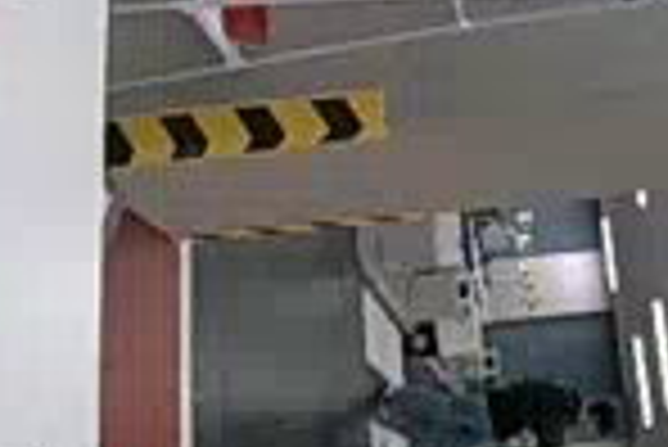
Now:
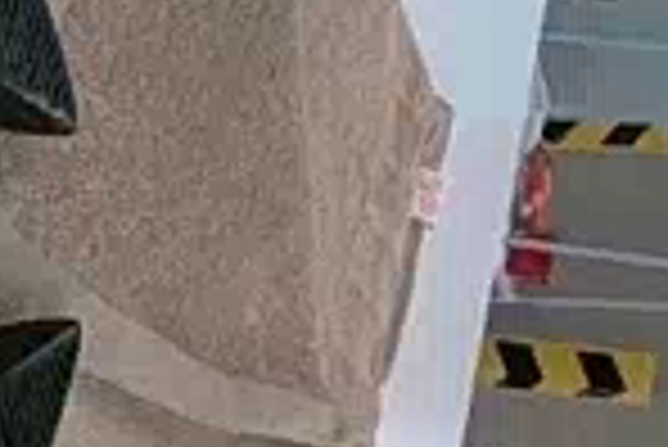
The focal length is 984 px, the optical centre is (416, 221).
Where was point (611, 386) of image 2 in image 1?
[350, 127]
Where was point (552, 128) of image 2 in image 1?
out of view
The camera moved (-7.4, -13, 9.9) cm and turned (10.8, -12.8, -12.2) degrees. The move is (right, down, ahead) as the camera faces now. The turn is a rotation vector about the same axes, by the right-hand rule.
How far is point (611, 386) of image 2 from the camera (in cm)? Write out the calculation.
Match in image 1: (350, 127)
Lens distortion: small
With the camera's turn undone = (350, 127) rotated by (-10.8, 12.8, 12.2) degrees = (572, 324)
Disparity in y = 324 − 386 = -62 px
Pixels from centre = 324 − 221 = 103 px
Depth = (focal length × move down − pixels from centre × move ahead) / disparity = (984 × (-13) − 103 × 9.9) / (-62) = (-12792 − 1019.7) / (-62) = -13811.7 / (-62) = 222.8 cm
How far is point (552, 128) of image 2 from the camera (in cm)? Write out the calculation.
Match in image 1: out of view, so can't triangulate
Depth by eye ≈ 254.7 cm
